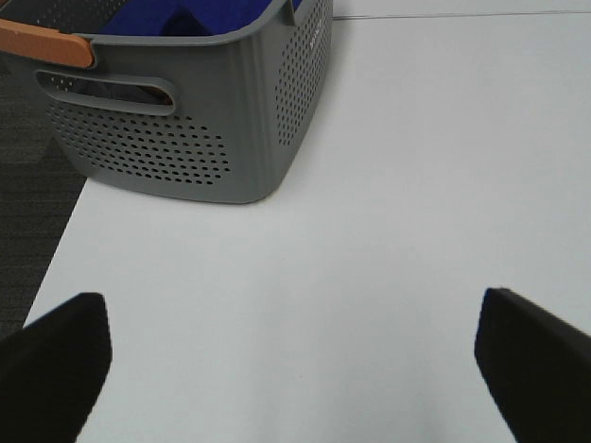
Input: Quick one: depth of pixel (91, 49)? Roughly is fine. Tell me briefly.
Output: Its depth is about 32 cm.
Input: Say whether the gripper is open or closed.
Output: Open, with fingers wide apart.
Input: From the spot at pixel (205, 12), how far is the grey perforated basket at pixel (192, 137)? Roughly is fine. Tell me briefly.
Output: Roughly 20 cm.
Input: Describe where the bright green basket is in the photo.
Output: The basket at the upper left is grey, not green.
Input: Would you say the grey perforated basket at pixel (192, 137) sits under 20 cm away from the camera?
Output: No.
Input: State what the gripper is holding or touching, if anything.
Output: The gripper isn't holding anything; there is only empty space between its fingers.
